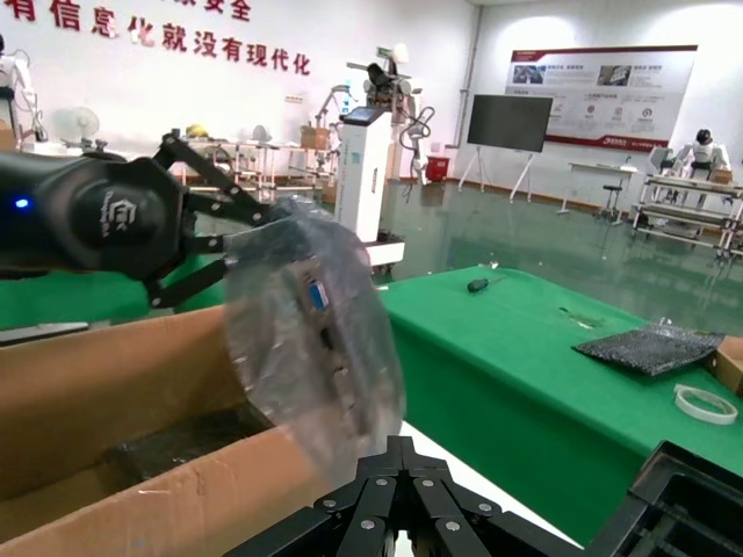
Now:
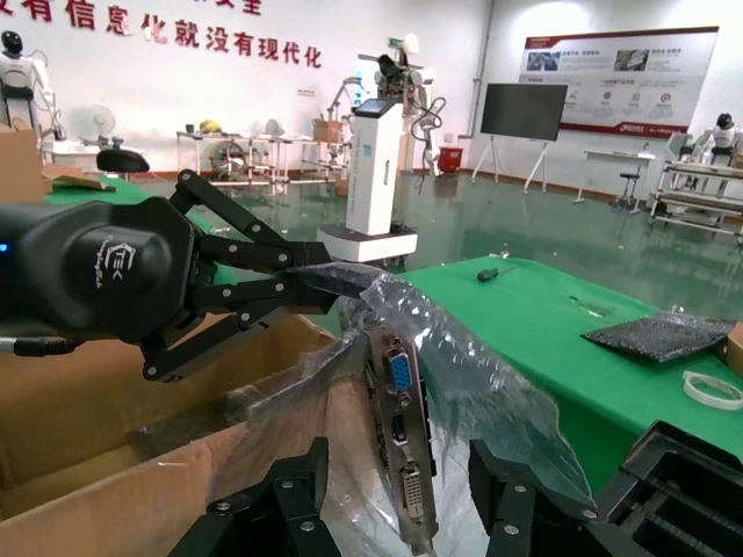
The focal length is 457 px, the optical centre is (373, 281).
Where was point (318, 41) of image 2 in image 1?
[307, 48]
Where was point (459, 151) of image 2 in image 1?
[445, 160]
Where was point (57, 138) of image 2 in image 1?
[38, 139]
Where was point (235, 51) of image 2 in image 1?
[223, 56]
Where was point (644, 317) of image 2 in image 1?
[634, 329]
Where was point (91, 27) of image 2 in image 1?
[76, 28]
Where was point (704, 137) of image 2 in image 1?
[684, 152]
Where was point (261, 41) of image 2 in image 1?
[250, 47]
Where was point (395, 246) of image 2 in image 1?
[382, 254]
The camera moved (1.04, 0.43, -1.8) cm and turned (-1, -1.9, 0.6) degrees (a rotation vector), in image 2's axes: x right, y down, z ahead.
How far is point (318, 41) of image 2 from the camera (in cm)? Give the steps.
In image 1: (307, 48)
Lens distortion: small
Corrected for the turn = (307, 48) rotated by (1, 1.9, -0.6) degrees = (319, 40)
Parallax in x = 319 - 318 = 1 px, too small to triangulate
Depth ≈ 575.5 cm
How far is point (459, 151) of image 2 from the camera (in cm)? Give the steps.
In image 1: (445, 160)
Lens distortion: small
Corrected for the turn = (445, 160) rotated by (1, 1.9, -0.6) degrees = (460, 150)
Parallax in x = 460 - 459 = 1 px, too small to triangulate
Depth ≈ 739.6 cm
